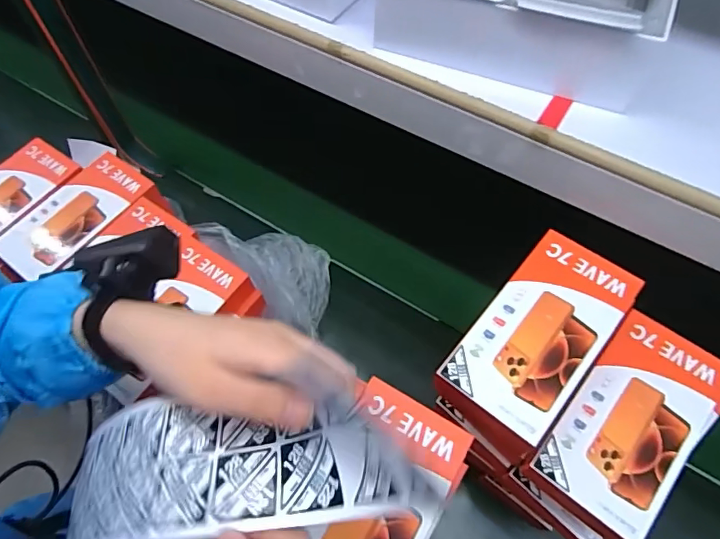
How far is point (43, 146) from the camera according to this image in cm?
62.7

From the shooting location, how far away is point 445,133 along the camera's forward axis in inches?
17.95

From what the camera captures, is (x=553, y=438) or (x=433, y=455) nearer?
(x=433, y=455)

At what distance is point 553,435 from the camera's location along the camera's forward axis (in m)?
0.418

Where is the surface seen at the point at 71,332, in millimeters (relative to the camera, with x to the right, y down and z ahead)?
(-183, 40, 301)

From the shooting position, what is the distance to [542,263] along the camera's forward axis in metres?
0.451

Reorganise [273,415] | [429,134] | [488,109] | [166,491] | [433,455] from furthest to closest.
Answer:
[429,134], [488,109], [433,455], [166,491], [273,415]

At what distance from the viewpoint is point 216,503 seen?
10.04 inches

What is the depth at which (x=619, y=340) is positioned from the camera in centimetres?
45.5

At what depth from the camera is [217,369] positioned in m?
0.244

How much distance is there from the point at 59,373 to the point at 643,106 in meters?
0.485

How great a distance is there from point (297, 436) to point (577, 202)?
318mm

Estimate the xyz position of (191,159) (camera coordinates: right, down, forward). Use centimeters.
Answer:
(-32.3, -20.9, 91.4)

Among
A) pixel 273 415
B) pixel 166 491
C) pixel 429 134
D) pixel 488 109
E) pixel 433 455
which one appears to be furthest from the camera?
pixel 429 134

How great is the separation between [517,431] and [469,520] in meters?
0.332

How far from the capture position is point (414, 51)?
43.4cm

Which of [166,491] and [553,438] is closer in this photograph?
[166,491]

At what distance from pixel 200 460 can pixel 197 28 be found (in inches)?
18.61

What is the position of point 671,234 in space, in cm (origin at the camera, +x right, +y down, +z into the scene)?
(25.3, -2.9, 40.8)

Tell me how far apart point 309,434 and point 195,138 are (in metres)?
0.850

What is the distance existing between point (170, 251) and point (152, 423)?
10.8 cm

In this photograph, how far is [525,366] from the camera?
0.405m

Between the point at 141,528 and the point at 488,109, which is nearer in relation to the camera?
the point at 141,528
